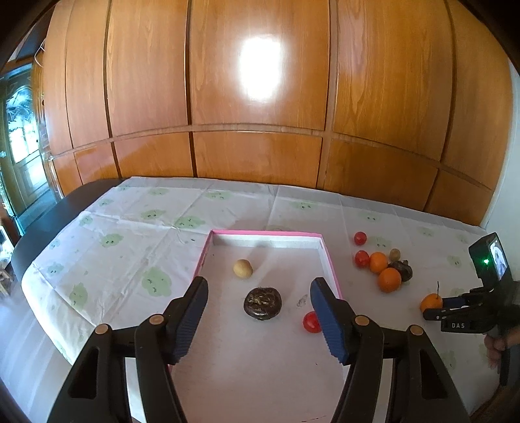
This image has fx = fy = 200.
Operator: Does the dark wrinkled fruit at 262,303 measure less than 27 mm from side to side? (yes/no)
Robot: no
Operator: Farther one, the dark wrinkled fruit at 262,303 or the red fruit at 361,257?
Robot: The red fruit is further away.
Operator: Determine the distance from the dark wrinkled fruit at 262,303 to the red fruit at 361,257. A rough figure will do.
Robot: approx 19 cm
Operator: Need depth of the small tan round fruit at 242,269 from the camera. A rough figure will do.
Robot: Around 27 cm.
